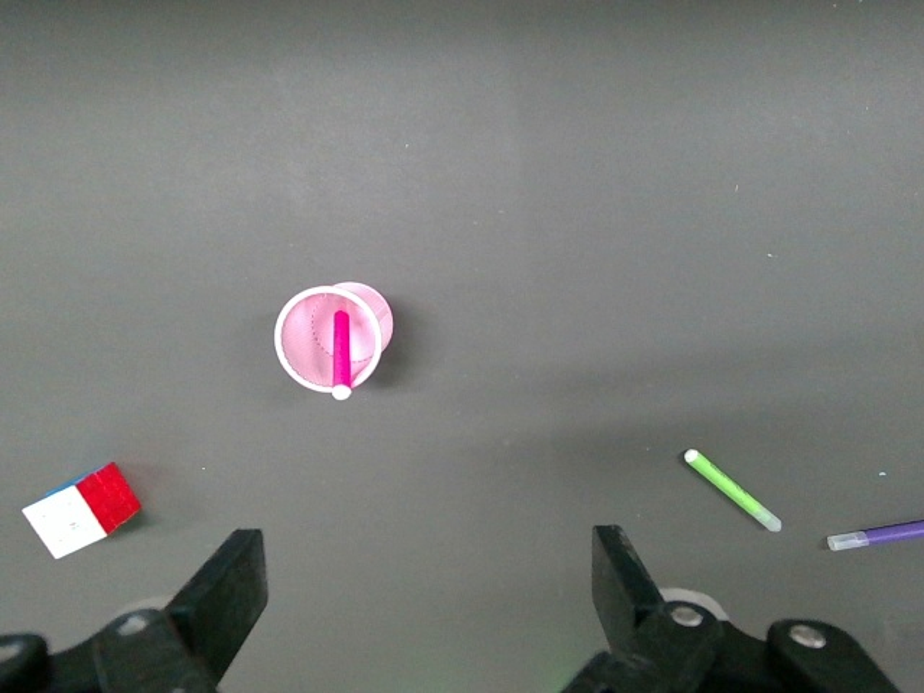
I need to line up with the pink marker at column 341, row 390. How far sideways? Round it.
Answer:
4 inches left.
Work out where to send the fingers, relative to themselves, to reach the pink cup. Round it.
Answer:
5 inches left; 2 inches up; 14 inches forward.
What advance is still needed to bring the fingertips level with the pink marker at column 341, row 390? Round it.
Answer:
12 inches.
